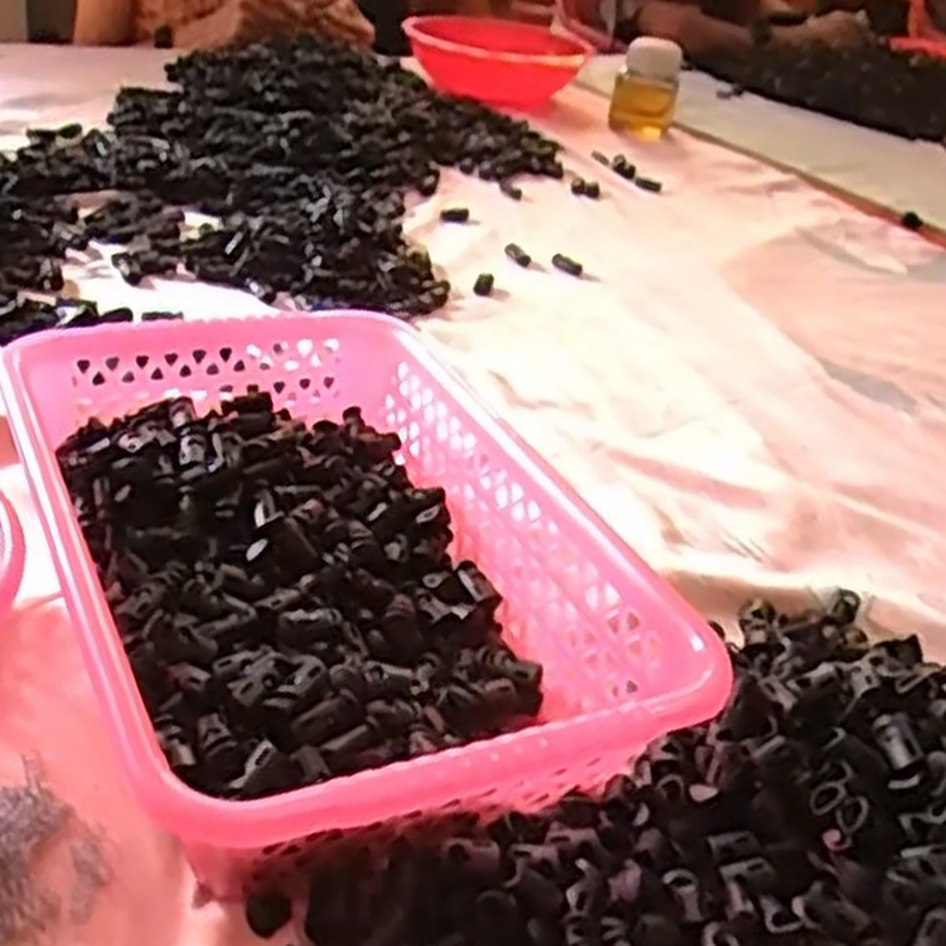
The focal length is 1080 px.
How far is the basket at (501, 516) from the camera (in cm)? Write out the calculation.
Edges: (133, 795), (702, 617)
True span ≈ 25.5 cm
Apparent span = √((702 - 133)² + (795 - 617)²) = 596 px
Depth = focal length × true span / apparent span = 1080 × 25.5 / 596 = 46.2 cm
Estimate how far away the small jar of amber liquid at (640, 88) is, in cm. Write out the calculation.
Edges: (656, 37), (636, 136)
True span ≈ 12.6 cm
Apparent span = √((656 - 636)² + (136 - 37)²) = 101 px
Depth = focal length × true span / apparent span = 1080 × 12.6 / 101 = 134.7 cm
